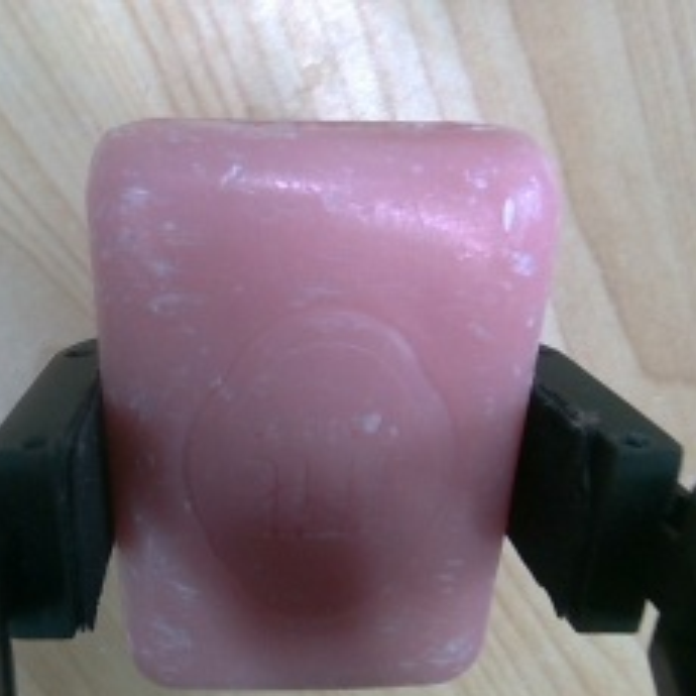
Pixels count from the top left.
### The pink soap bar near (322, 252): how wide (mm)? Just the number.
45

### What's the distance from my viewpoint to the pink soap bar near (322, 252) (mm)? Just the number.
62

